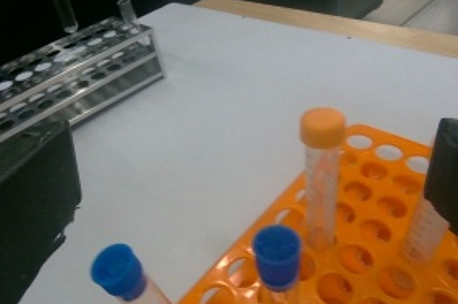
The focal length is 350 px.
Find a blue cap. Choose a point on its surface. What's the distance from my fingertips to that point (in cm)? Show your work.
Where the fingertips would meet: at (253, 154), depth ≈ 11.2 cm
Blue cap: at (277, 241), depth ≈ 11.9 cm
Forward = object depth - fingertip depth = 11.9 - 11.2 = 0.7 cm
Right of the fingertips ≈ 0.9 cm
Down from the fingertips ≈ 3.0 cm
Total distance = sqrt(forward^2 + right^2 + down^2) = sqrt(0.7^2 + 0.9^2 + 3.0^2) = 3.2 cm
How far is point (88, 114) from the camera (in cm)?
42.5
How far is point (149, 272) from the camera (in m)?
0.263
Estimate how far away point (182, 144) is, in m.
0.372
